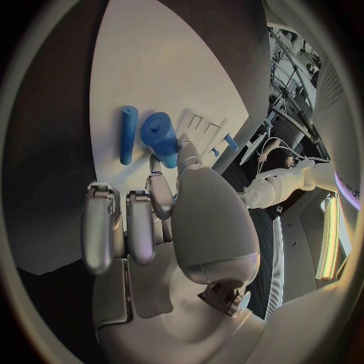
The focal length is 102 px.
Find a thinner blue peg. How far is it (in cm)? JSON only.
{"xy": [127, 134], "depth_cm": 8.8}
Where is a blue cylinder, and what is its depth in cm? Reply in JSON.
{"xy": [160, 138], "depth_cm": 9.8}
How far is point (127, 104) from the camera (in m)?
0.078
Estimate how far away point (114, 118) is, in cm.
7.9
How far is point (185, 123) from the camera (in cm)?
14.1
